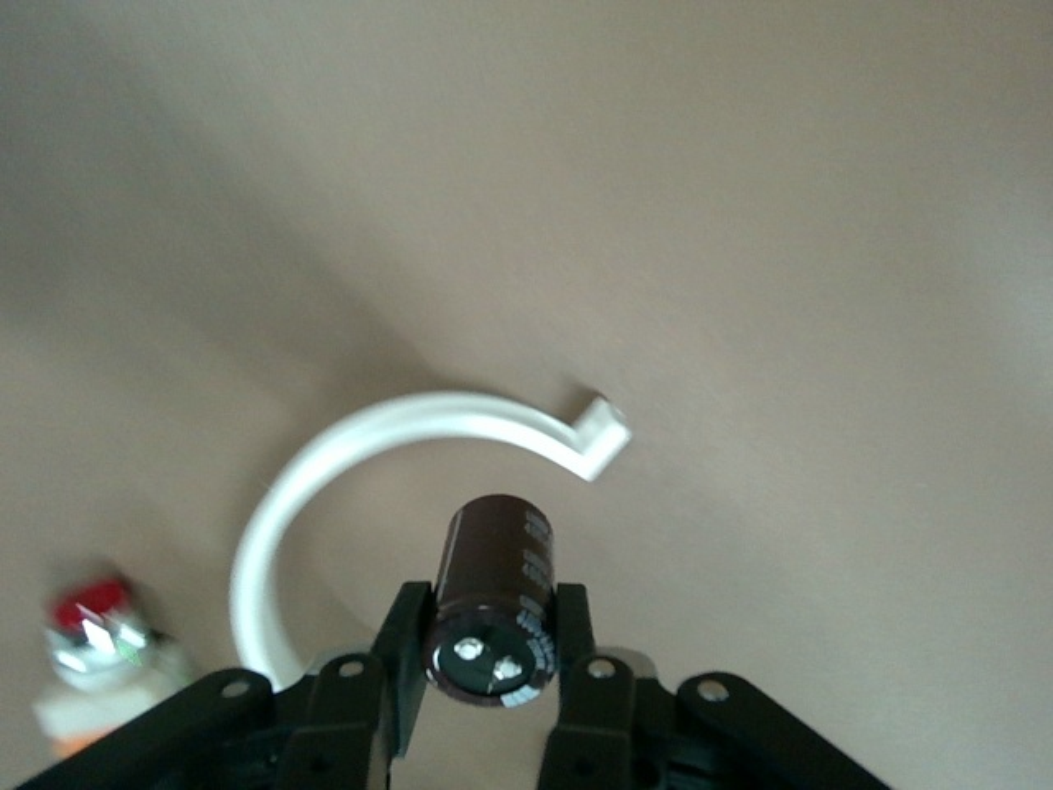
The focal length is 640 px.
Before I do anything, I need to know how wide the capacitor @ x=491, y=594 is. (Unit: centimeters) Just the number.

2.6

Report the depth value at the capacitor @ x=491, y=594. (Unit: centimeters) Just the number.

13.2

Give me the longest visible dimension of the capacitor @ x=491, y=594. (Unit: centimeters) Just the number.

5.1

